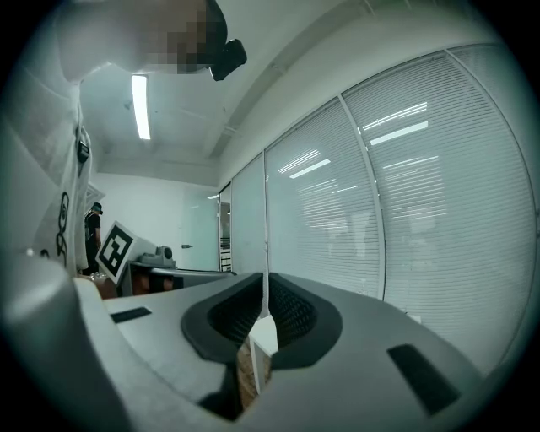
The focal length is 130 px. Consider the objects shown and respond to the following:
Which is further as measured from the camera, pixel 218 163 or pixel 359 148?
pixel 218 163

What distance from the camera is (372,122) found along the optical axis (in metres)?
0.686

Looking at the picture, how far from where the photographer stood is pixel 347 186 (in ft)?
2.804

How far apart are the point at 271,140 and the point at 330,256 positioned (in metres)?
1.538

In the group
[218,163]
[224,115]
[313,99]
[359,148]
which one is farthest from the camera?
[218,163]

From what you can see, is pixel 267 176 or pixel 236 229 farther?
pixel 236 229

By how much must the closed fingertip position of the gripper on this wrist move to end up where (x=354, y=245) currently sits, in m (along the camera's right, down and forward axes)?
(0.593, 0.163, 0.677)

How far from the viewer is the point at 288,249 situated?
1261 millimetres

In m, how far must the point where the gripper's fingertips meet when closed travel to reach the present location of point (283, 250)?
1.249

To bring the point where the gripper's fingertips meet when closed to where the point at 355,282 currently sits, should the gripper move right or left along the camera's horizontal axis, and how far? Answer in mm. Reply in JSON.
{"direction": "right", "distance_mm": 602}

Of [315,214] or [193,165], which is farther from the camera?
[193,165]

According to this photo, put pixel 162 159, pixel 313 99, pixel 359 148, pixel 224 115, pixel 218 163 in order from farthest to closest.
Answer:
pixel 218 163 > pixel 162 159 > pixel 224 115 > pixel 313 99 > pixel 359 148

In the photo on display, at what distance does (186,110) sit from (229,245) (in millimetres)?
3227

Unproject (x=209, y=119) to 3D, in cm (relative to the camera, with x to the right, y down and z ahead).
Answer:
(-126.2, -196.0, 212.6)

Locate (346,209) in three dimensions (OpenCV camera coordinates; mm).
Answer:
(552, -33, 853)

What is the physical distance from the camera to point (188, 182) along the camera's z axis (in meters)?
2.897

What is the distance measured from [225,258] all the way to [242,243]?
1.410m

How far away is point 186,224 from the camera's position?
8.871ft

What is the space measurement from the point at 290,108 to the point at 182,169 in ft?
9.768

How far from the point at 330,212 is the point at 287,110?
4.612 ft

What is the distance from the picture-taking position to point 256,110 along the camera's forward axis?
200.2cm

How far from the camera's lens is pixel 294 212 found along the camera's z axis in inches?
48.78

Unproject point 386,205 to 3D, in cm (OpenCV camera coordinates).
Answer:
(72.7, -5.5, 63.6)

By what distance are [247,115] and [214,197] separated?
2153mm

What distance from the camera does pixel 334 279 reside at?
858 mm

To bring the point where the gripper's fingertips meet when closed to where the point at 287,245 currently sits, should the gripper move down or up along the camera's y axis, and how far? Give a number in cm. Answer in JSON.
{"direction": "down", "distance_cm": 27.1}

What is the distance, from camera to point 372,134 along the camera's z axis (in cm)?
69.7
